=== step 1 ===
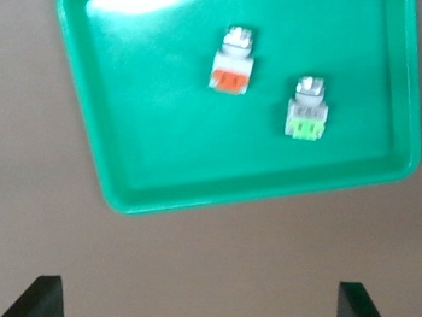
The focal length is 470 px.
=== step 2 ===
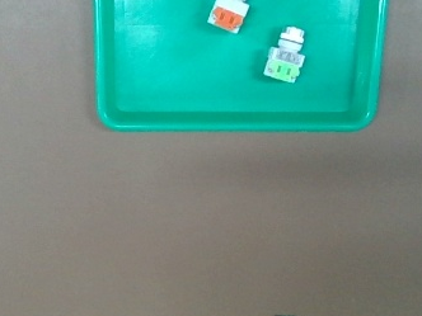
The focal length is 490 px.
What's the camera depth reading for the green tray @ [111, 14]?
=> Depth: 57.9 centimeters.
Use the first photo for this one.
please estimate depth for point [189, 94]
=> Roughly 49.1 centimeters from the viewpoint.
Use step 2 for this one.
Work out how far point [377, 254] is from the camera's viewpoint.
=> Around 69.5 centimeters.
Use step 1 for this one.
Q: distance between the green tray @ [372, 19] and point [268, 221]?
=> Estimated: 24.5 centimeters.
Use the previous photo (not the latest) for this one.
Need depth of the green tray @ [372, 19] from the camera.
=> That's 45.2 centimeters.
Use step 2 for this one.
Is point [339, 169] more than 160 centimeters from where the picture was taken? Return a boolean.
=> False
